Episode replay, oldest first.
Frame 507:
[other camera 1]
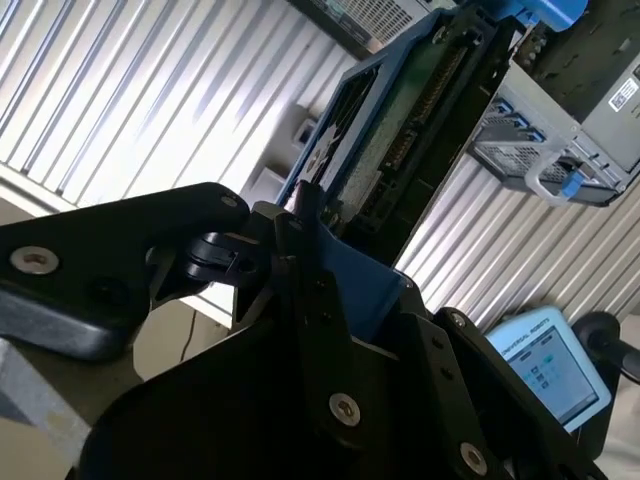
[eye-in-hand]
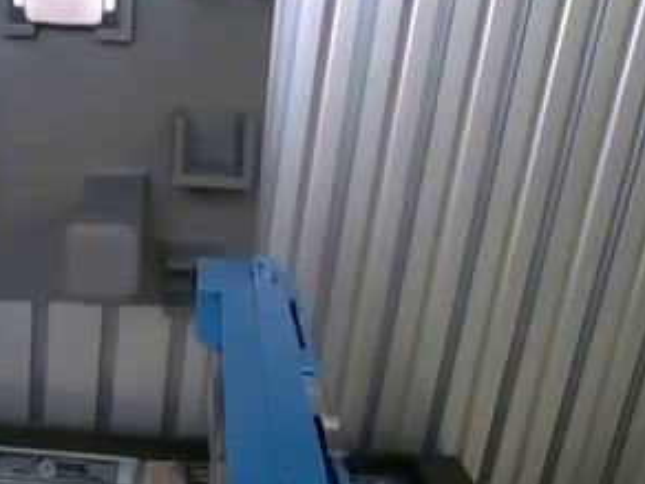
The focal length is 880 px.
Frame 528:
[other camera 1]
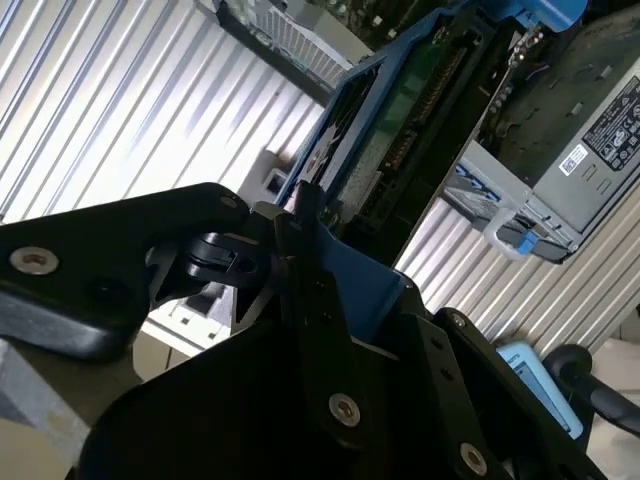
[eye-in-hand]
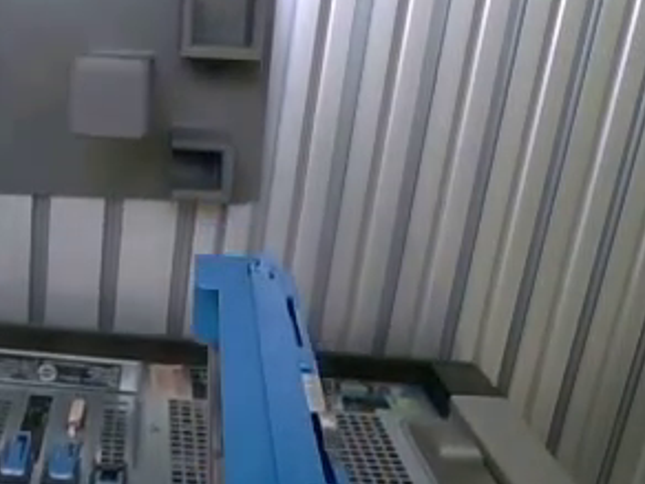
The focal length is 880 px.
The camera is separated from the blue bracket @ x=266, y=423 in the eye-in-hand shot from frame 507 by 177 mm.
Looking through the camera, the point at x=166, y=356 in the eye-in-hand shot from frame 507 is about 490 mm away.
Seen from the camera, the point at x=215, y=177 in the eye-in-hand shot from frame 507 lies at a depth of 449 mm.
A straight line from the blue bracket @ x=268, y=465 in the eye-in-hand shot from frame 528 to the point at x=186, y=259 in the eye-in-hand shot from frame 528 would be 320 mm long.
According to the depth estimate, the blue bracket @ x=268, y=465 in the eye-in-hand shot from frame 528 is 161 mm from the camera.
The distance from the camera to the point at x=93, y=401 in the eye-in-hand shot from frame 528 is 442 mm.
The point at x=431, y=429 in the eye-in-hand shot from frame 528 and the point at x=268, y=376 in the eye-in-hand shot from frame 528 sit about 274 mm from each other.
